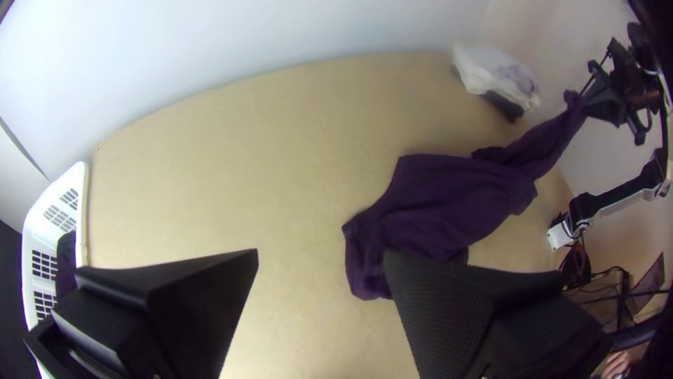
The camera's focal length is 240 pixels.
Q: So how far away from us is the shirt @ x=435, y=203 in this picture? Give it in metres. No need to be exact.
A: Somewhere near 0.34 m.
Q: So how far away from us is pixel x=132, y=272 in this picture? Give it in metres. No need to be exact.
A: Somewhere near 0.05 m.
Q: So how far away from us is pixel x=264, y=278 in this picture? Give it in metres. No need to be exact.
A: Somewhere near 0.31 m.
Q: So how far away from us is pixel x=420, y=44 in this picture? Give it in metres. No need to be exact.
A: Somewhere near 0.75 m.
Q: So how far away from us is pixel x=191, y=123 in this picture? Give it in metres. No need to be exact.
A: Somewhere near 0.43 m.
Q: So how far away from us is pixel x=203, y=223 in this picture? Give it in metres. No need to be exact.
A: Somewhere near 0.34 m.
